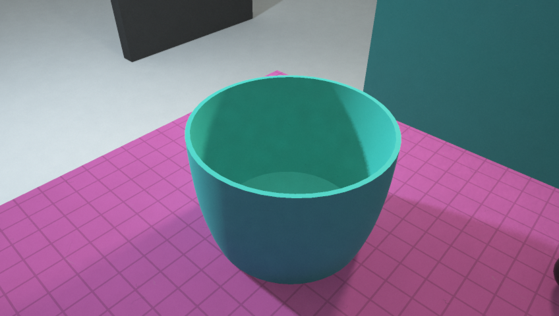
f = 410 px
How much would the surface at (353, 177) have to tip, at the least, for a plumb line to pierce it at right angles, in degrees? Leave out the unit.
78
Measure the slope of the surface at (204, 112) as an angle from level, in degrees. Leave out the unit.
90
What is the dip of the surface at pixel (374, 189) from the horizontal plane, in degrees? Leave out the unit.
90
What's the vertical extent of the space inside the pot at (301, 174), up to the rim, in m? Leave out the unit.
0.102
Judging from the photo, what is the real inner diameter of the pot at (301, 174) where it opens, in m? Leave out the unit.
0.154
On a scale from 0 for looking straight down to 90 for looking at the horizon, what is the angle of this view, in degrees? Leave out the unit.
52
